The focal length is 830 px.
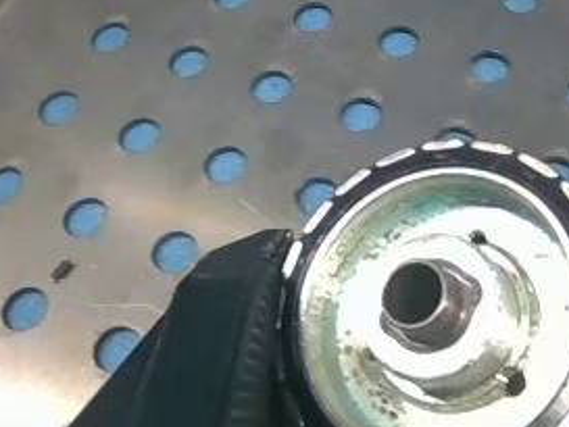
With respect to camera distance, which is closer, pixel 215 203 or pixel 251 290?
pixel 251 290

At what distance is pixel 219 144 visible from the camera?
5.31 inches

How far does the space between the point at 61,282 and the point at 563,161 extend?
0.259 feet

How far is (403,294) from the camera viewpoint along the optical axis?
0.090 m

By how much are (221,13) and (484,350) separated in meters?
0.085

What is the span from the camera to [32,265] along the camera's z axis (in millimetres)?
128

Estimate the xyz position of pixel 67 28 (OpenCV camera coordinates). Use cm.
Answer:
(-3.9, -3.3, 14.9)

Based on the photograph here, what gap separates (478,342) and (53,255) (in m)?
0.070

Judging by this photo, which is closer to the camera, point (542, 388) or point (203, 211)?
point (542, 388)

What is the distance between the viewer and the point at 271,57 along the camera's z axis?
0.466ft

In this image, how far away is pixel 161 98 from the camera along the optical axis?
0.140m

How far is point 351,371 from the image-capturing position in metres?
0.094

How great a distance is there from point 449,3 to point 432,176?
0.057 metres

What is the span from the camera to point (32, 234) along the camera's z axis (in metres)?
0.131

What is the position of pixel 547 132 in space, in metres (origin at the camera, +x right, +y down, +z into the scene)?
(0.042, -0.013, 0.128)

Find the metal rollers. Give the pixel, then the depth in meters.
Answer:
[449, 346], 0.088 meters

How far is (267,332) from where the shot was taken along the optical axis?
89 mm

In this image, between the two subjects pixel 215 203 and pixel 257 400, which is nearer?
pixel 257 400
